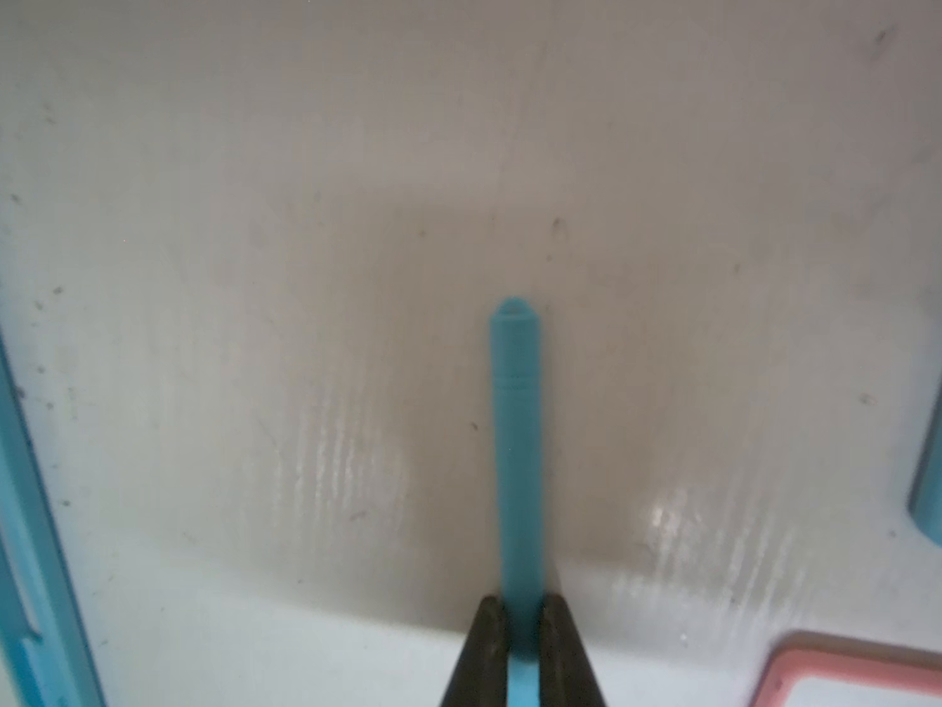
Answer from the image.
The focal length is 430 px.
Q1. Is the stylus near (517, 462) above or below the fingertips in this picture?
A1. above

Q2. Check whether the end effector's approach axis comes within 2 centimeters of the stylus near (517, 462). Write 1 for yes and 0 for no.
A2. 0

